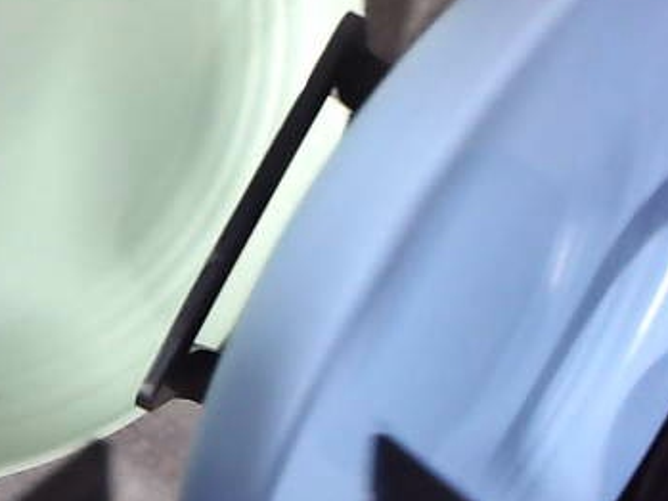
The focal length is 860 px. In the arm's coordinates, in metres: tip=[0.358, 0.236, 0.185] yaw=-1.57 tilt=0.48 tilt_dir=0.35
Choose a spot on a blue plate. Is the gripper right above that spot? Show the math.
Blue plate: pixel (494, 289)
Spot straight below the gripper: (242, 466)
Offset right in the picture ≈ 0.042 m
Offset up in the picture ≈ 0.028 m
Picture right, in the arm's axes = (cos(yaw), sin(yaw)) = (cos(-1.57), sin(-1.57)) = (0.001, -1.000)
Picture up, in the arm's axes = (-sin(yaw), cos(yaw)) = (1.000, 0.001)
Move = offset right × picture right + offset up × picture up = 0.042 × (0.001, -1.000) + 0.028 × (1.000, 0.001) = (0.028, -0.042) m
New position = tip + move = (0.358, 0.236) + (0.028, -0.042) = (0.386, 0.194) m
Distance to move = √(0.028² + (-0.042)²) = 0.050 m
Lined up (within 0.02 m)? 0.050 ≥ 0.02, so no
